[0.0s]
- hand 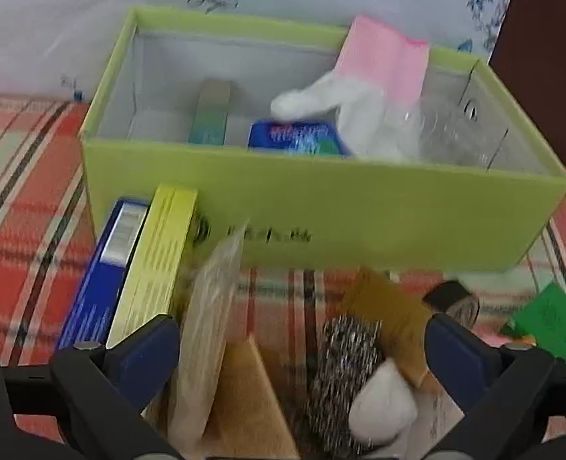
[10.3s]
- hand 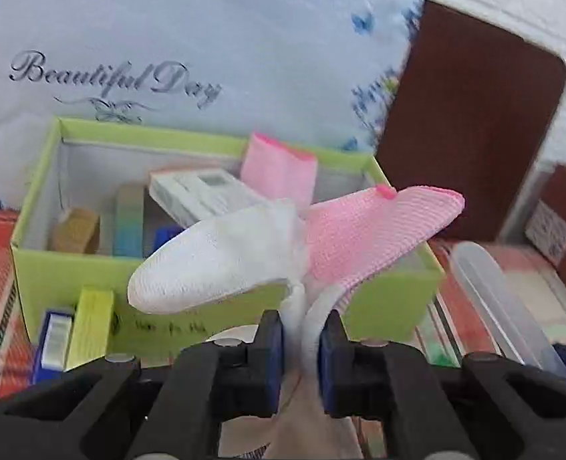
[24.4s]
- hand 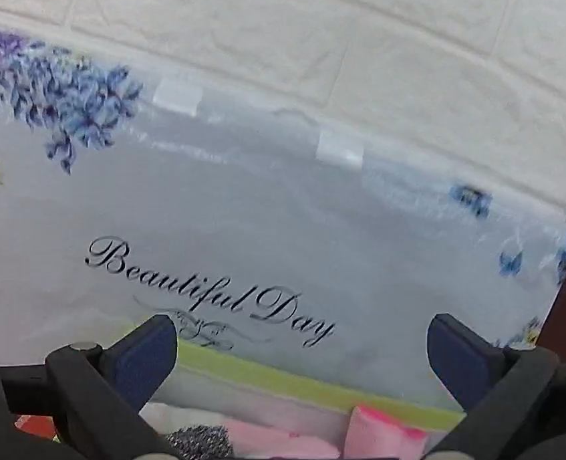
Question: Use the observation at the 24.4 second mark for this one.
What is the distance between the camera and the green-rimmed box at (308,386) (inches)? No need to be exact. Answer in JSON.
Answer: {"answer_in": 13}

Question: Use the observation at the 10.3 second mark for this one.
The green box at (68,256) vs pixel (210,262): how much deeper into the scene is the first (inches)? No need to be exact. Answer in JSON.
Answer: {"answer_in": 4}

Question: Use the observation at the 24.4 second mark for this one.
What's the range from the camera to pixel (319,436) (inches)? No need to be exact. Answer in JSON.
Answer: {"answer_in": 13}

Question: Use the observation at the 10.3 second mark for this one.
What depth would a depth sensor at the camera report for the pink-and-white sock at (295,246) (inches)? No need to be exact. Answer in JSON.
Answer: {"answer_in": 6}

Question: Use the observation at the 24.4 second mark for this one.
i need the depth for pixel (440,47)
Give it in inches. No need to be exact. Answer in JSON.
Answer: {"answer_in": 12}

